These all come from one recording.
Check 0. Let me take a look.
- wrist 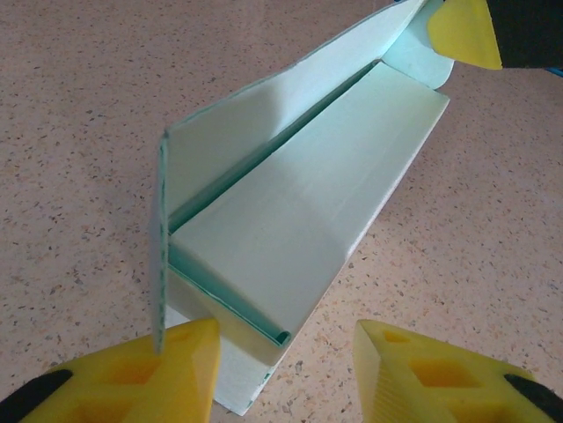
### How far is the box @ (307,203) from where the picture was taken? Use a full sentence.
By my estimate, the box @ (307,203) is 10.3 cm from the camera.

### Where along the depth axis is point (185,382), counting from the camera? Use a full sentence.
The distance from the camera to point (185,382) is 6.6 cm.

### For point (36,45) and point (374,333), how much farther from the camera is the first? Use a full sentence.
The extra depth of point (36,45) over point (374,333) is 21.1 cm.

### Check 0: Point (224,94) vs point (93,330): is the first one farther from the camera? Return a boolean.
true

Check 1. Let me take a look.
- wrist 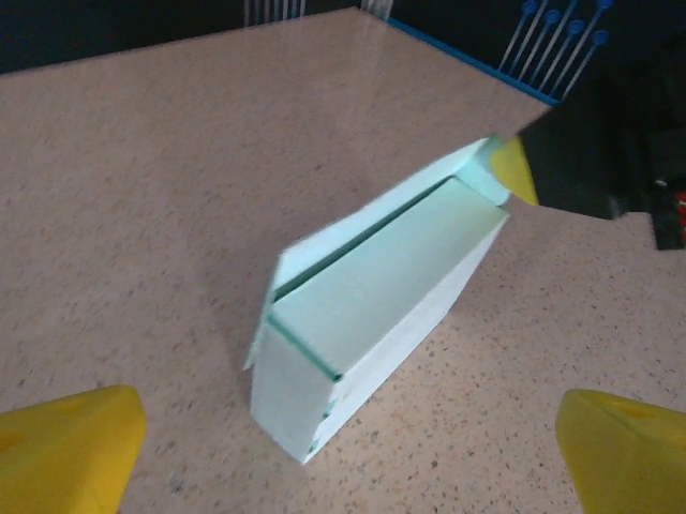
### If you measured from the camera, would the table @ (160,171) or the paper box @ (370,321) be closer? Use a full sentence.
Of the table @ (160,171) and the paper box @ (370,321), the lower depth value goes to the paper box.

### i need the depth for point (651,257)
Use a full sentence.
The camera is separated from point (651,257) by 40.6 cm.

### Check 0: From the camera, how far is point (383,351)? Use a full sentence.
Along the camera's viewing axis, point (383,351) is 7.1 cm out.

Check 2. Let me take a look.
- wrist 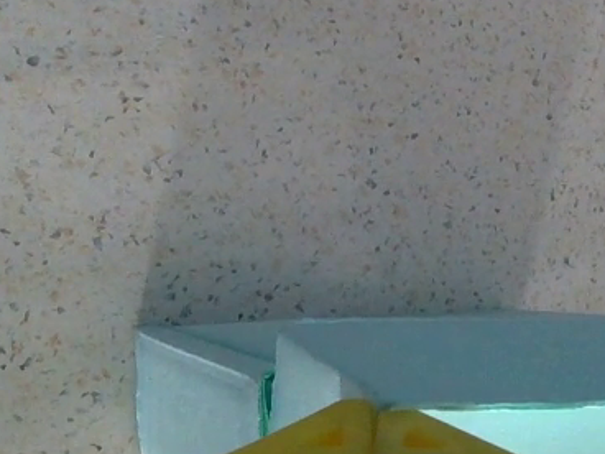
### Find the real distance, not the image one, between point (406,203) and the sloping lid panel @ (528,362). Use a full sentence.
The 3D distance between point (406,203) and the sloping lid panel @ (528,362) comes to 12.2 cm.

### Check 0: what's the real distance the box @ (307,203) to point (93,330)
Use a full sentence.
A string stretched from the box @ (307,203) to point (93,330) would measure 13.1 cm.

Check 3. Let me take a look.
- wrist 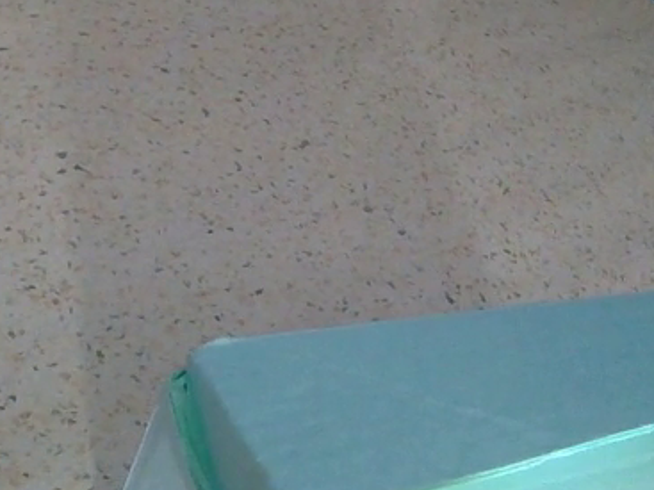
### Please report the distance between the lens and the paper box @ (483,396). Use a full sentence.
The distance between the camera and the paper box @ (483,396) comes out to 11.3 cm.

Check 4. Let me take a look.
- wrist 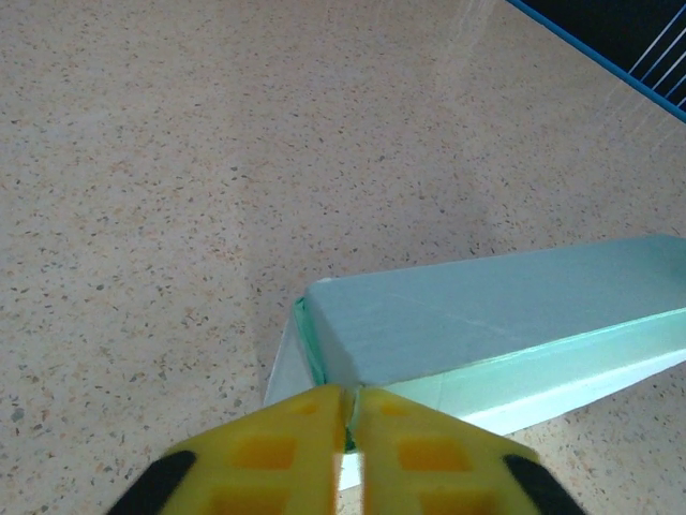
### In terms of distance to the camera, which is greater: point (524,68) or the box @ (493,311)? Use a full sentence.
Measured from the camera, the farther of point (524,68) and the box @ (493,311) is point (524,68).

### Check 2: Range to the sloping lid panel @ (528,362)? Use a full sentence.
From where the picture was taken, the sloping lid panel @ (528,362) is about 13.7 cm away.

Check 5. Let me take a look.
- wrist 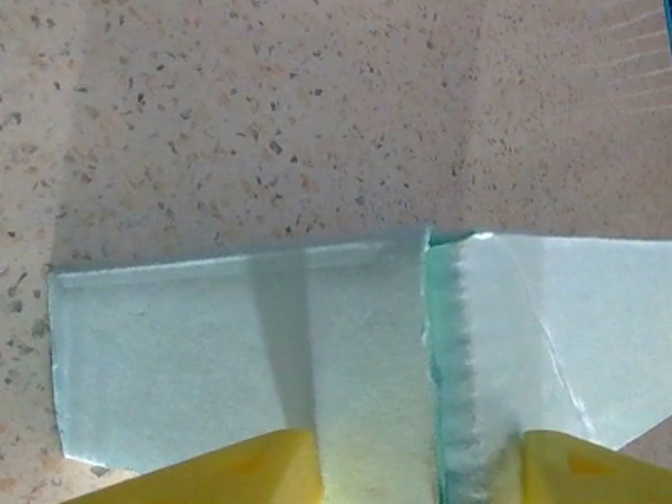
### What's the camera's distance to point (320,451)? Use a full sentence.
By my estimate, point (320,451) is 9.8 cm from the camera.

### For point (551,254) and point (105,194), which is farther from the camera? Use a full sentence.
When point (551,254) and point (105,194) are compared by camera distance, the farther is point (105,194).

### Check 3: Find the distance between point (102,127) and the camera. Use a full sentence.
From the lens, point (102,127) is about 28.7 cm away.

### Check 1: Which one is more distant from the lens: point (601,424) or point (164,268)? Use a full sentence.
Of point (601,424) and point (164,268), the one with the larger depth is point (164,268).

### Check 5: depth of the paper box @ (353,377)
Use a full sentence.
The distance from the camera to the paper box @ (353,377) is 9.3 cm.

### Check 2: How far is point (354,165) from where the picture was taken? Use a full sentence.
The camera is separated from point (354,165) by 24.3 cm.

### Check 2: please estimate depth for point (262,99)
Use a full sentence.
From where the picture was taken, point (262,99) is about 22.7 cm away.

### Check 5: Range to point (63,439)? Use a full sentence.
Point (63,439) sits 14.8 cm from the camera.

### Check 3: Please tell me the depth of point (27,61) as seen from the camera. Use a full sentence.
The image puts point (27,61) at a depth of 29.9 cm.

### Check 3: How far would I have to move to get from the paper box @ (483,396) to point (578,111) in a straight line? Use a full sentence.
Taking depth into account, the paper box @ (483,396) and point (578,111) are 35.3 cm apart.

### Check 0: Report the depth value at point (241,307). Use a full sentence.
The distance between the lens and point (241,307) is 8.3 cm.

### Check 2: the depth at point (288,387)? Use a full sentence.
The depth at point (288,387) is 13.0 cm.

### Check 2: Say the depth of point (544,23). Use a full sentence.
Point (544,23) has a depth from the camera of 28.6 cm.

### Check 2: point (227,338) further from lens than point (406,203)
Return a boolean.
false

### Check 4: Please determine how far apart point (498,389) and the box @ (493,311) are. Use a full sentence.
Measured point to point, point (498,389) and the box @ (493,311) are 2.0 cm apart.

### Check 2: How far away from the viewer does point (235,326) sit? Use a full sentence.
The depth at point (235,326) is 20.7 cm.

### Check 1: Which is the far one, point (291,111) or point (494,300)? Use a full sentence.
Out of point (291,111) and point (494,300), the one further from the camera is point (291,111).

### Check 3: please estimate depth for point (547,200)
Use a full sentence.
The estimated depth of point (547,200) from the camera is 35.9 cm.

